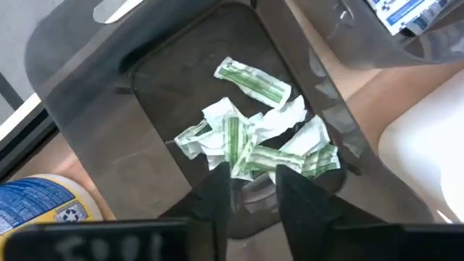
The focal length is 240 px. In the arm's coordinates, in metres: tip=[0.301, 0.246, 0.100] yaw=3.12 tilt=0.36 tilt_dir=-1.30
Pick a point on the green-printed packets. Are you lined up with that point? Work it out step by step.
Green-printed packets: pixel (253, 141)
Where the gripper would land: (257, 156)
Offset right in the picture ≈ -0.004 m
Offset up in the picture ≈ 0.011 m
Picture right, in the arm's axes = (cos(yaw), sin(yaw)) = (cos(3.12), sin(3.12)) = (-1.000, 0.022)
Picture up, in the arm's axes = (-sin(yaw), cos(yaw)) = (-0.022, -1.000)
Move = offset right × picture right + offset up × picture up = -0.004 × (-1.000, 0.022) + 0.011 × (-0.022, -1.000) = (0.004, -0.011) m
Target = tip + move = (0.301, 0.246) + (0.004, -0.011) = (0.305, 0.235) m
Distance to move = √(0.004² + (-0.011)²) = 0.012 m
Lined up (within 0.02 m)? 0.012 < 0.02, so yes
